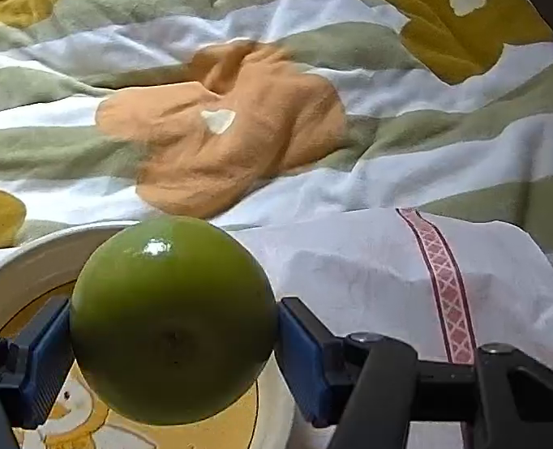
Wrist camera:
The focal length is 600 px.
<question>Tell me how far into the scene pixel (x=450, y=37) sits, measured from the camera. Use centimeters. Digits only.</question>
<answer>73.3</answer>
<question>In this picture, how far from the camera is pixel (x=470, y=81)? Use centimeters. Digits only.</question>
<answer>67.4</answer>
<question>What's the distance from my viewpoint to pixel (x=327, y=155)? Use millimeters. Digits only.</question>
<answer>650</answer>
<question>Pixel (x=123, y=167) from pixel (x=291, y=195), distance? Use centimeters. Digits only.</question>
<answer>18.4</answer>
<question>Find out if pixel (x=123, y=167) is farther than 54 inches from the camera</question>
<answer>Nope</answer>
